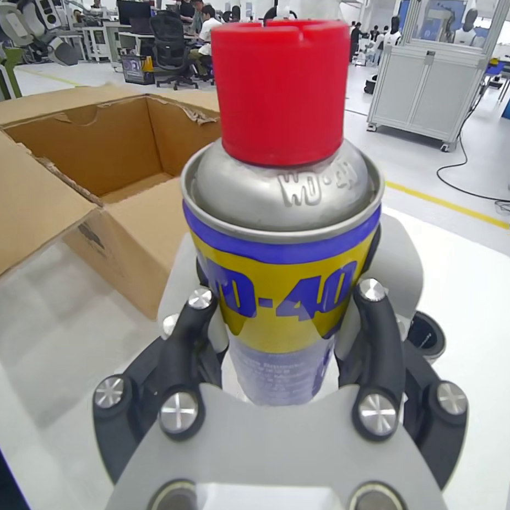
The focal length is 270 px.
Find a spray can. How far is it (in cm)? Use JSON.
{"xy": [283, 199], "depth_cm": 6.7}
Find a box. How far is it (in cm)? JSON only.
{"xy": [87, 167], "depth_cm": 43.5}
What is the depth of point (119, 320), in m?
0.303
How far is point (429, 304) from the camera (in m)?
0.345
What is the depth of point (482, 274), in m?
0.395
